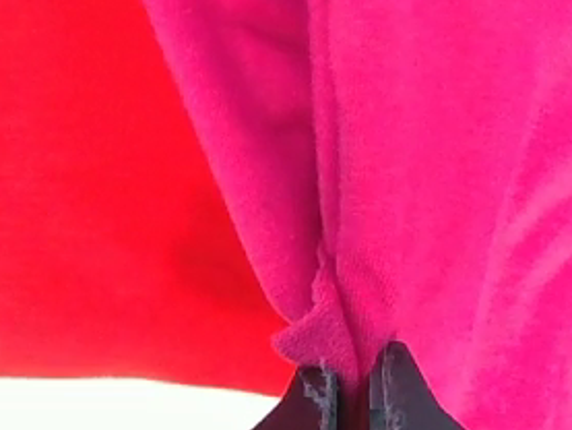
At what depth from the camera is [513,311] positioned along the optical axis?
162mm

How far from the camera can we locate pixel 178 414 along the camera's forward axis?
32.2 centimetres

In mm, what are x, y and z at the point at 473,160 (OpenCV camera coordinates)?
(34, -10, 146)

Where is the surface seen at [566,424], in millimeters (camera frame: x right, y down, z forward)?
(65, 49, 180)

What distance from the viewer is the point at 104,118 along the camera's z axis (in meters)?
0.26

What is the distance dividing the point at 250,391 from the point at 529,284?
0.16 metres

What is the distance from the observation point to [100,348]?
282mm

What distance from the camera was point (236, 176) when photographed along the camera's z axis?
163 millimetres

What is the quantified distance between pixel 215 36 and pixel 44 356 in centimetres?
15.7

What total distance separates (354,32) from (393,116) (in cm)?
1.6

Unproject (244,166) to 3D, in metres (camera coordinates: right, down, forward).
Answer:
(-0.008, -0.009, 0.163)

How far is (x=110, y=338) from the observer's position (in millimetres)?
280

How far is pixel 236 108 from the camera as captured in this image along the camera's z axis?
0.544ft

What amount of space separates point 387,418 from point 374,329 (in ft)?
0.11

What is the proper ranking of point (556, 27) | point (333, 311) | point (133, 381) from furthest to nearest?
point (133, 381) → point (556, 27) → point (333, 311)

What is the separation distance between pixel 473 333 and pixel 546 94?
0.05m

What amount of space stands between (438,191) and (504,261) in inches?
0.97

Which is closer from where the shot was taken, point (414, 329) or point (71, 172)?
point (414, 329)

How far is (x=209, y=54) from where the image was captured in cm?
16.9

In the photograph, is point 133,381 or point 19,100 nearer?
point 19,100

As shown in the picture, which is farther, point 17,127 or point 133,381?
point 133,381

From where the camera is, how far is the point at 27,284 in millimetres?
273

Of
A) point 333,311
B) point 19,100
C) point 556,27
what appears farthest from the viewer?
point 19,100
